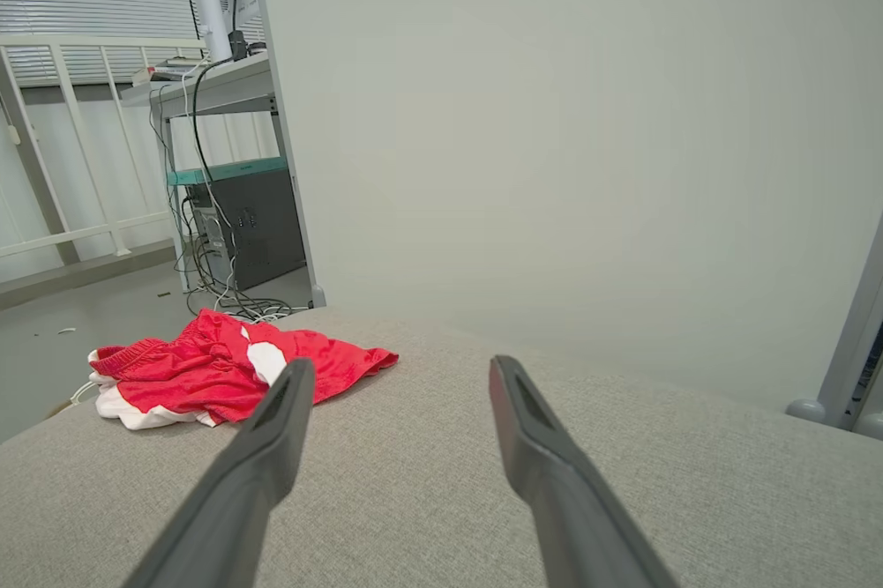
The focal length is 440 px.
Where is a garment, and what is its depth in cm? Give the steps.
Pixel: (190, 379)
Edge pixels: (100, 391), (338, 340)
Size in pixels = sqrt((338 - 100)^2 + (391 - 340)^2) = 243 px
Real size ≈ 24.8 cm
Distance from the camera = focal length * real size / size in pixels = 440 * 24.8 / 243 = 44.9 cm
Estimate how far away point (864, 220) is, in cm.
43.4
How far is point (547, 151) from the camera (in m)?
0.62
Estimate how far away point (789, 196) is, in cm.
46.7
